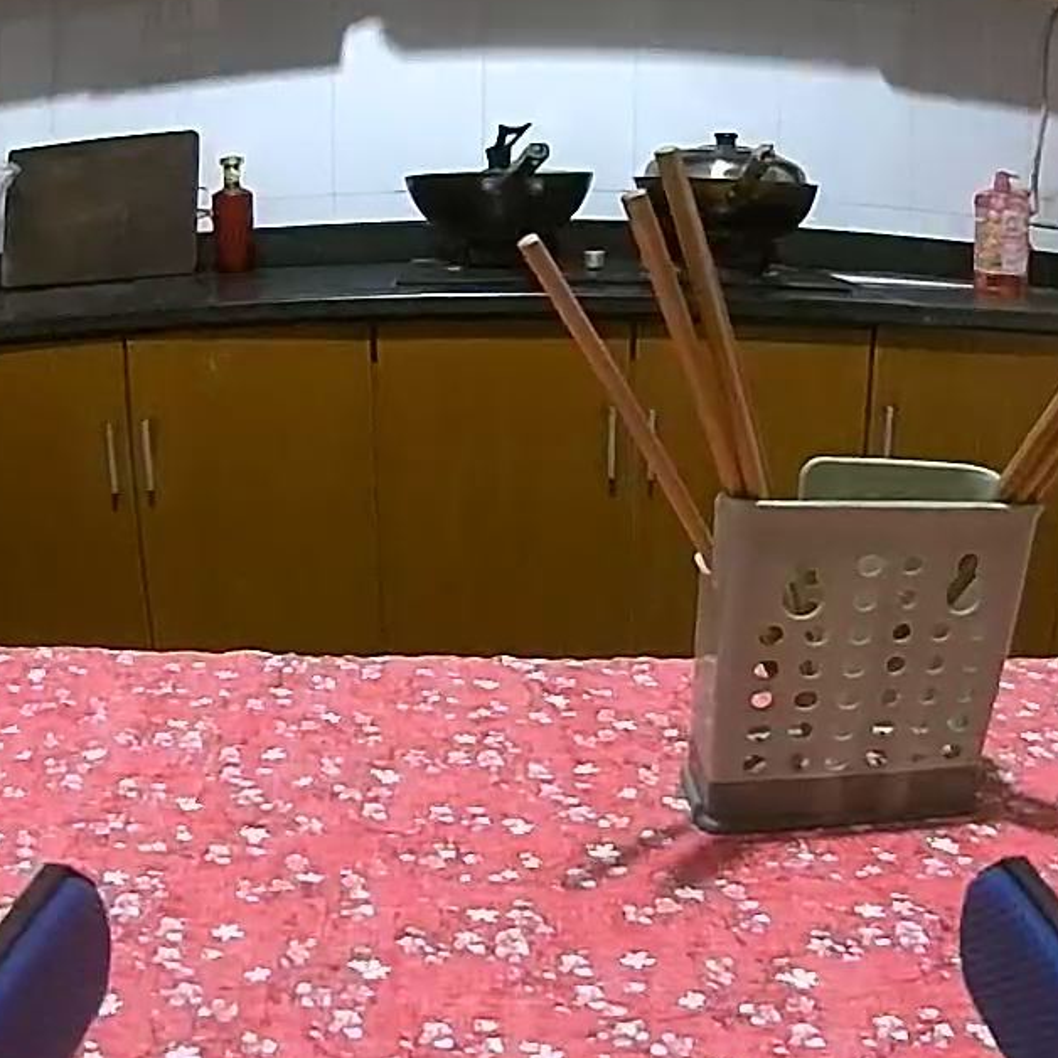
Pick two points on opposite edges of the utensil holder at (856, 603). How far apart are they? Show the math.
Real span ≈ 15.7 cm
Edge pixels: (849, 824), (875, 459)
Apparent span = sqrt((875 - 849)^2 + (824 - 459)^2) = 366 px
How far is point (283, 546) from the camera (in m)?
1.563
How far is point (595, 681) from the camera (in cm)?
55.2
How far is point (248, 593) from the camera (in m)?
1.585
